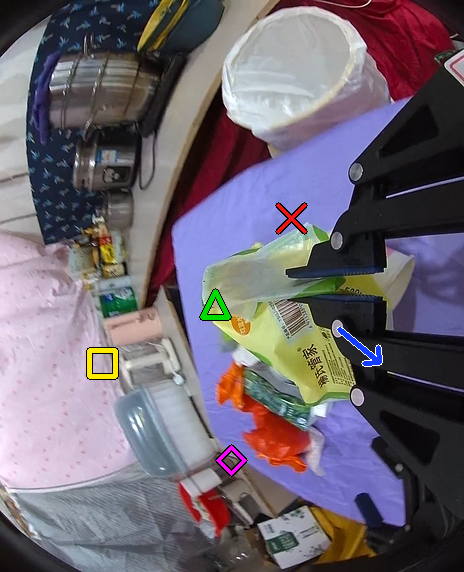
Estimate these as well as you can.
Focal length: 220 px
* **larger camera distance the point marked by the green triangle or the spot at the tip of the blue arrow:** point marked by the green triangle
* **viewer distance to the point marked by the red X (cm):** 27.3
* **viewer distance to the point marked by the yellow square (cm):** 84.1
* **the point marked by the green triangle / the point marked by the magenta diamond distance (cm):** 78.8
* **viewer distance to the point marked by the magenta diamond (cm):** 62.0
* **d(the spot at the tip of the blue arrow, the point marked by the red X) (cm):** 24.7
